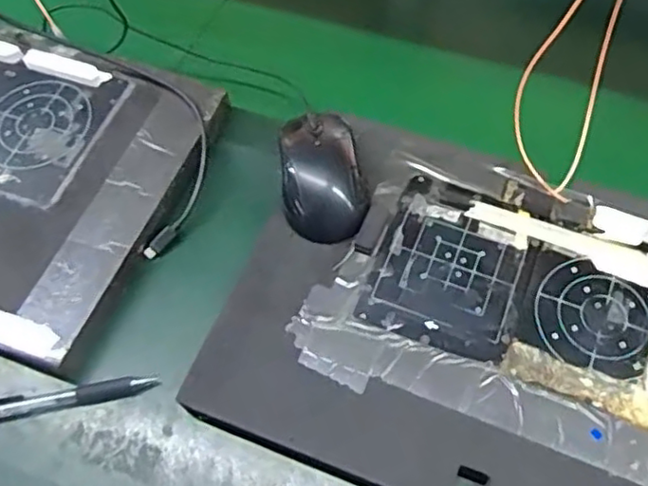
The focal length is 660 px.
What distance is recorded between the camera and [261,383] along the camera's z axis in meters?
0.430

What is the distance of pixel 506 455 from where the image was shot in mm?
400

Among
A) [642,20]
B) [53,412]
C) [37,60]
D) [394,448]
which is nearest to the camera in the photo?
[394,448]

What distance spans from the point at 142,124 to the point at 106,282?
0.138m

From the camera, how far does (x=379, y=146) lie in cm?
51.3

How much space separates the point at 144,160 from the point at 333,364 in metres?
0.221

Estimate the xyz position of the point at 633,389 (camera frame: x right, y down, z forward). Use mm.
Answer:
(197, 94, 412)

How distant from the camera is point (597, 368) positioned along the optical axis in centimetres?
42.1

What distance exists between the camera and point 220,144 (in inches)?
21.83

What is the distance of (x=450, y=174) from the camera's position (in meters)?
0.500

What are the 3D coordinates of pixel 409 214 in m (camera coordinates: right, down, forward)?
(0.063, -0.021, 0.484)

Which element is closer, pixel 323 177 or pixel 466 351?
pixel 466 351

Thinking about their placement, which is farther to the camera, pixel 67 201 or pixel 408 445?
pixel 67 201

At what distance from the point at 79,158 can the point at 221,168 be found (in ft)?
0.357

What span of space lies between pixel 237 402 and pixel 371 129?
0.774 ft

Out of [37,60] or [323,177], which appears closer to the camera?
[323,177]

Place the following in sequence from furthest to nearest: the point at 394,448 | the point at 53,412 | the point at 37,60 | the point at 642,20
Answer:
1. the point at 642,20
2. the point at 37,60
3. the point at 53,412
4. the point at 394,448

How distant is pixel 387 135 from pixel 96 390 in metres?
0.284

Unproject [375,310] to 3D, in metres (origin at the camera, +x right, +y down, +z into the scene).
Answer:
(0.035, 0.046, 0.450)

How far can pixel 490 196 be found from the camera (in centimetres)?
48.7

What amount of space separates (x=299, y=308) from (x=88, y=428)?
16.2cm

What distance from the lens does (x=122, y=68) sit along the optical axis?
556mm

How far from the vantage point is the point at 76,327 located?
0.456 metres
